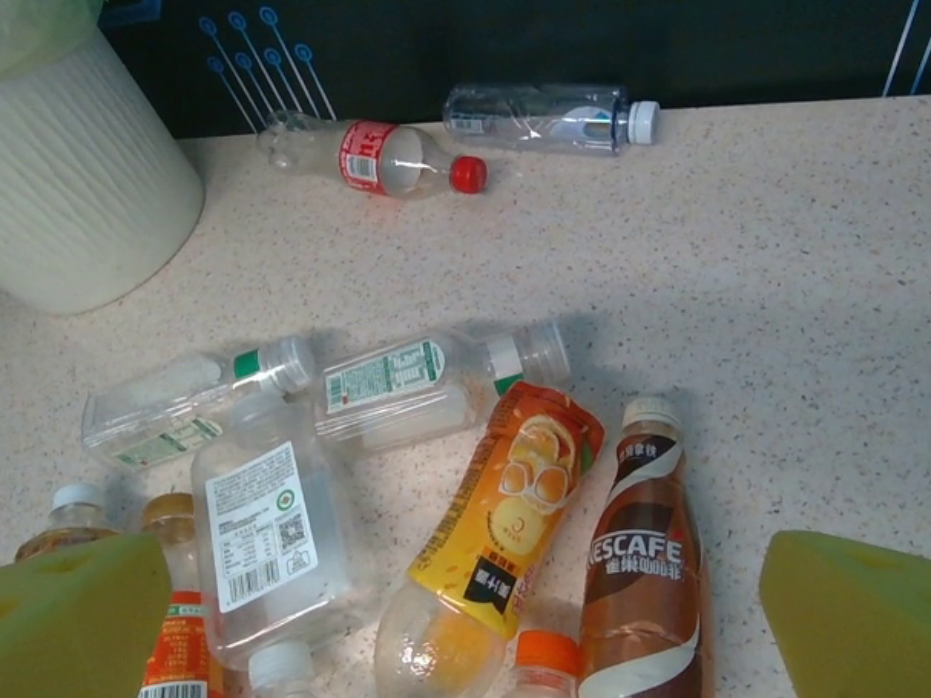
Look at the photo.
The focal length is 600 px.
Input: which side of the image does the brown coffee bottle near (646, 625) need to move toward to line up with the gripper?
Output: left
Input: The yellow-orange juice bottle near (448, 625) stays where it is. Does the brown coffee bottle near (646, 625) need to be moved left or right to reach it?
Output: left
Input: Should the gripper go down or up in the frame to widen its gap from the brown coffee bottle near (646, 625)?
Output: up
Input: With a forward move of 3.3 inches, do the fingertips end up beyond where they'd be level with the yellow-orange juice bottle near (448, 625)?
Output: No
